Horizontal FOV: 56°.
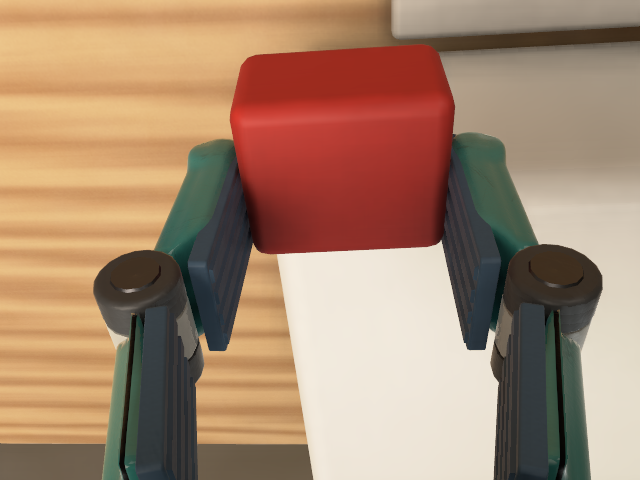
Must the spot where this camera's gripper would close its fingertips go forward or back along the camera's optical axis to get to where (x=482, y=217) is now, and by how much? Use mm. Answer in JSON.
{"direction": "back", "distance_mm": 23}

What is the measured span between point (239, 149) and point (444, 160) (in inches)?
1.65

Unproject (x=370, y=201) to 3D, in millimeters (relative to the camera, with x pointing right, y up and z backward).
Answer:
(11, 8, -131)

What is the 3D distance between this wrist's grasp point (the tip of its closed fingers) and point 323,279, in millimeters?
148

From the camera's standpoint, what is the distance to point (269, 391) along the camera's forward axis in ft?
1.91

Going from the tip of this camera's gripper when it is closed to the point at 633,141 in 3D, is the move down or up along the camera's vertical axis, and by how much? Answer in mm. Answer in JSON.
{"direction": "up", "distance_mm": 36}

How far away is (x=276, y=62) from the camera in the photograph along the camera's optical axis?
0.430ft

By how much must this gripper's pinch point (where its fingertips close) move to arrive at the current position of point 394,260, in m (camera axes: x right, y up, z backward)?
(0.028, -0.015, -0.136)

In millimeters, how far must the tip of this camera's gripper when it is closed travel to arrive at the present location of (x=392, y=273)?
146

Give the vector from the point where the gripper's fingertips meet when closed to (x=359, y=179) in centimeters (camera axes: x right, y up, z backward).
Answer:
(0.3, 0.7, 0.9)

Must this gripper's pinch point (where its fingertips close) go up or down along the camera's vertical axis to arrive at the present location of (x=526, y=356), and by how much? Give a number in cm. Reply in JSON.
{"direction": "down", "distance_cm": 2.3}

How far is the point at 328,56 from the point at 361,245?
0.04 m

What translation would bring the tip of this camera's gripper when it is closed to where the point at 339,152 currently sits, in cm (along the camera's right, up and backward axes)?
(-0.2, 1.2, 1.4)

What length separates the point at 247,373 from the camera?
56.5cm

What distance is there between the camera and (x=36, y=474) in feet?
3.17

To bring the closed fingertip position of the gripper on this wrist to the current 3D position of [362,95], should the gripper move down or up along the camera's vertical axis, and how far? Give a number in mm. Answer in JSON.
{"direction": "up", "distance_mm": 22}

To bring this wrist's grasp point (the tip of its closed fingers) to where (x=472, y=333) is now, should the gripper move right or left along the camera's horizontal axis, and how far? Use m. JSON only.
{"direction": "right", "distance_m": 0.023}

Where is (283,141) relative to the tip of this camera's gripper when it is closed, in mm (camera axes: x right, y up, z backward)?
(-13, 14, 15)

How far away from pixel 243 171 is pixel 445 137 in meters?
0.04

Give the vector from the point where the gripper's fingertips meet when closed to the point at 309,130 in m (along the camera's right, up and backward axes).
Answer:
(-0.008, 0.016, 0.017)
